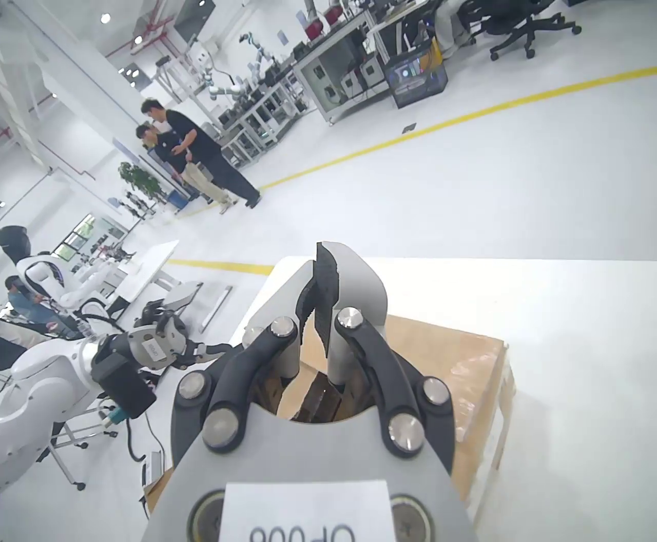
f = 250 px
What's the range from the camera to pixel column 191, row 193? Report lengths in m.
6.35
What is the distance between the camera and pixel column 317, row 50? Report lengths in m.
2.94
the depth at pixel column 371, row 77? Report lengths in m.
2.89
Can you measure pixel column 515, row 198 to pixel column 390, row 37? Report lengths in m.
2.45
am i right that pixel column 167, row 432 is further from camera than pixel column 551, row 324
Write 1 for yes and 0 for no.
1
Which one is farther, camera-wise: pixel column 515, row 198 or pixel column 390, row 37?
pixel column 390, row 37
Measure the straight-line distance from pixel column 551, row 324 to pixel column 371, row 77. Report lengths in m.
3.47
